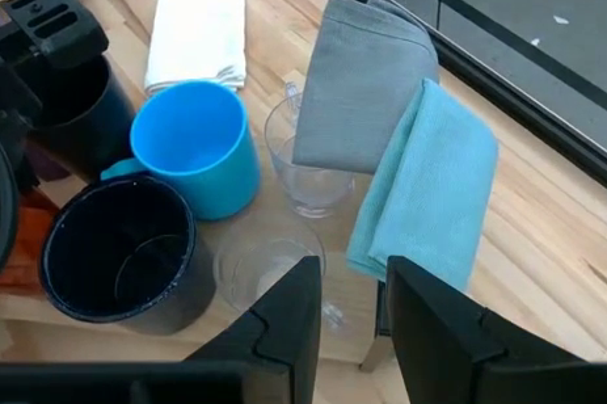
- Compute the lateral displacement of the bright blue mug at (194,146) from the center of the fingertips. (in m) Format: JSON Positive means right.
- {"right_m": -0.120}
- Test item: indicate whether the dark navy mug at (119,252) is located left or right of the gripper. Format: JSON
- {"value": "left"}
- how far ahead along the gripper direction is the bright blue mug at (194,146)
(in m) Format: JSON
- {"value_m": 0.272}
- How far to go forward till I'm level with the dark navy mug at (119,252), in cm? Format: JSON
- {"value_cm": 22.0}
